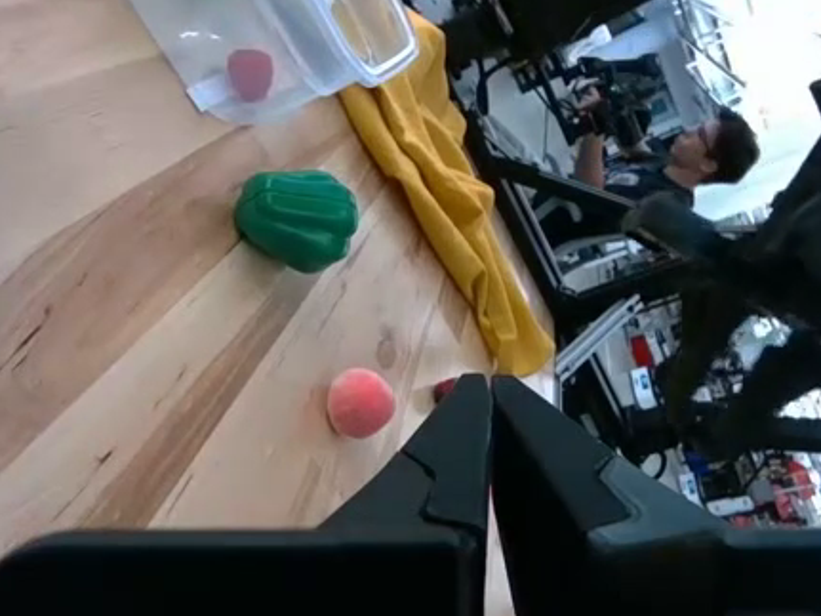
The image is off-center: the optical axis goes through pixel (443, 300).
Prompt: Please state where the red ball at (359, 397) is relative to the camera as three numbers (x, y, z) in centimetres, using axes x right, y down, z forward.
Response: (-4.1, 4.7, 30.1)

